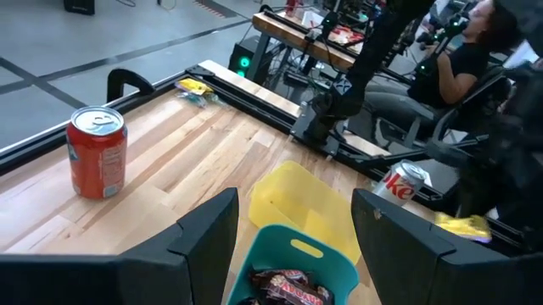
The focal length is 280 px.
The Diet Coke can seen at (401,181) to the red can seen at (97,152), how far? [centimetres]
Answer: 50.8
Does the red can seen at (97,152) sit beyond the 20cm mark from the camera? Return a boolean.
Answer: true
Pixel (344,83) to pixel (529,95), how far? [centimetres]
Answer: 32.7
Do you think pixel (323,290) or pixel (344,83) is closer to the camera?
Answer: pixel (323,290)
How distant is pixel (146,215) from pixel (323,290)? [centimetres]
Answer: 27.1
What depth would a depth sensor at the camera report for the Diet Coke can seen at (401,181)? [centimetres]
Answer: 53.2
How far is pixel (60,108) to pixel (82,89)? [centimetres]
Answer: 26.7
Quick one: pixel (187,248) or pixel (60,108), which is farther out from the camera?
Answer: pixel (60,108)
